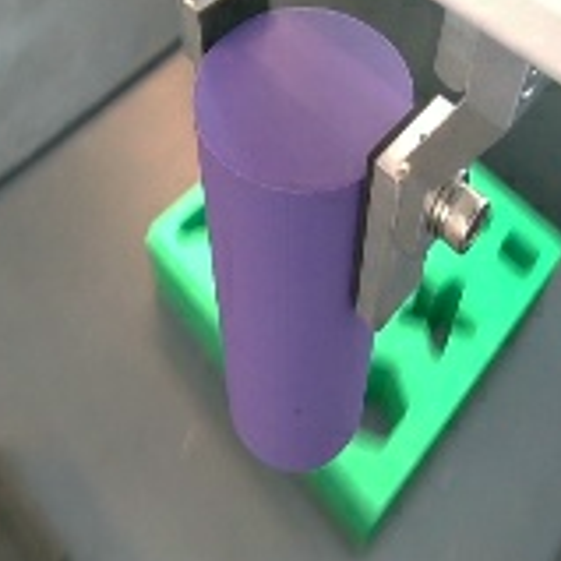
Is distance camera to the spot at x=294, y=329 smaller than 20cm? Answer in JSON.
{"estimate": true}
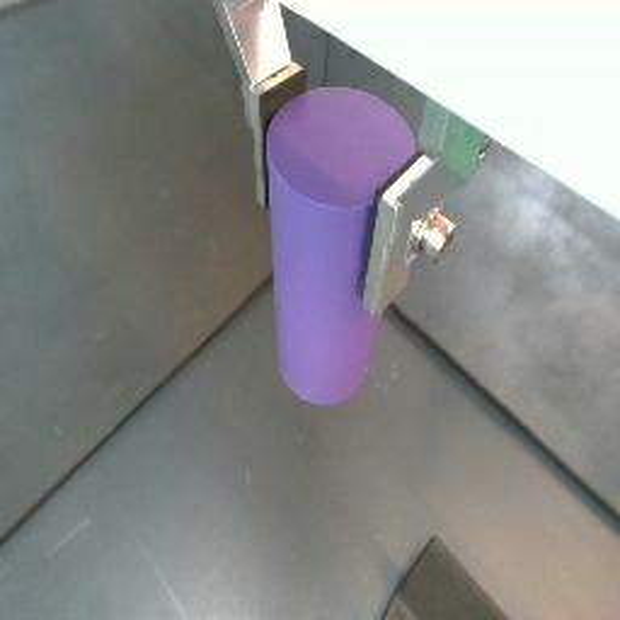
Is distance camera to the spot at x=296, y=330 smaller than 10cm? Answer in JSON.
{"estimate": false}
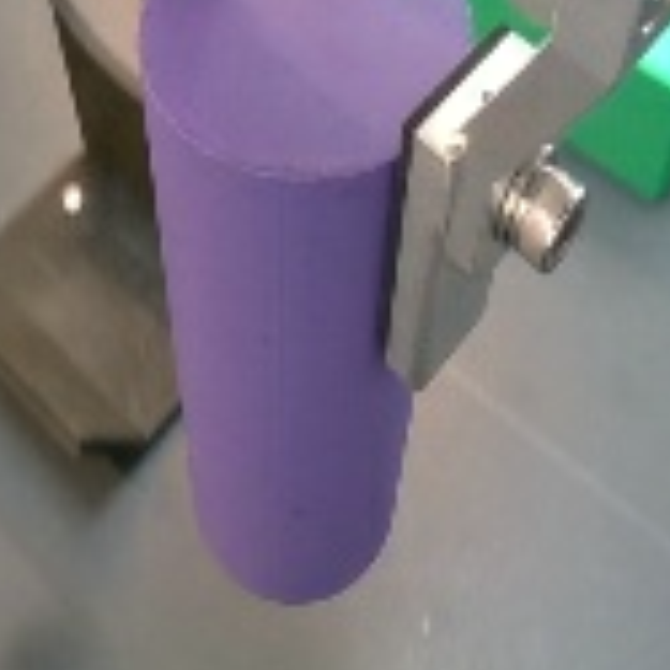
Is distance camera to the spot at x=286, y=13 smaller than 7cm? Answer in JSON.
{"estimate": false}
